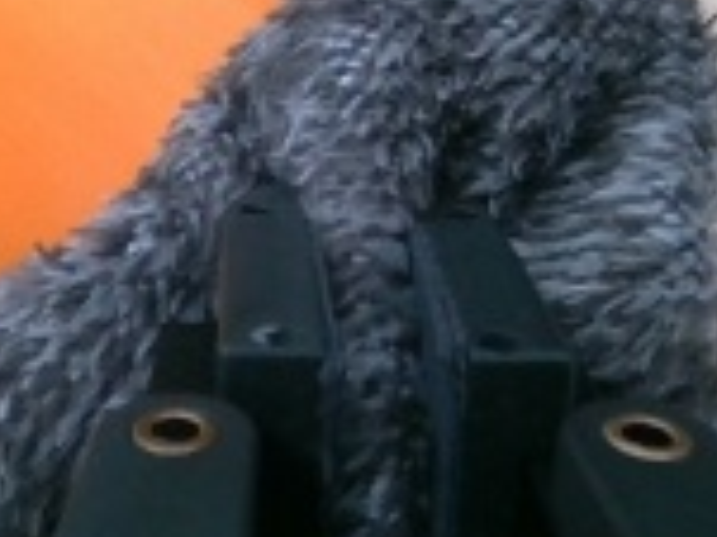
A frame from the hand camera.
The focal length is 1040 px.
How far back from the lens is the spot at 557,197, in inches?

3.8in.

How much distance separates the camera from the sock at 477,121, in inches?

3.7in.

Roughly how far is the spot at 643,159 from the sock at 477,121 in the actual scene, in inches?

0.6in.

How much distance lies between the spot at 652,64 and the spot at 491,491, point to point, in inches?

1.8in.

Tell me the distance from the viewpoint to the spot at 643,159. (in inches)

3.8in.

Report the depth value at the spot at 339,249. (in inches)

3.5in.

